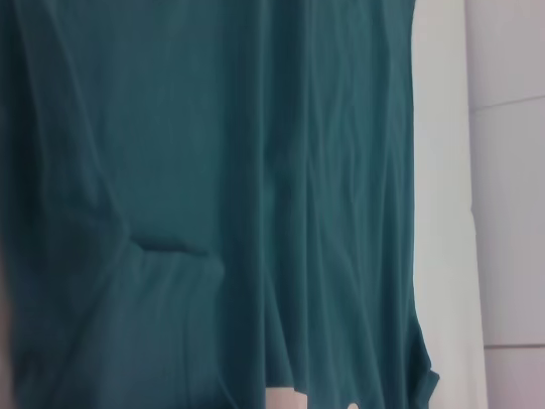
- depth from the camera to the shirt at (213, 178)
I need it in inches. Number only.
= 10.5
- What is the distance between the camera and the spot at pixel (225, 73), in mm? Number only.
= 280
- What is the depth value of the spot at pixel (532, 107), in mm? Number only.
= 965
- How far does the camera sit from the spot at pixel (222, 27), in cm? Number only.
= 28.2
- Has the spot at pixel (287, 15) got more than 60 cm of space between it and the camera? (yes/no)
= No.
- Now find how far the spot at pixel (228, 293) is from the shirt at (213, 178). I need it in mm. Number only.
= 50
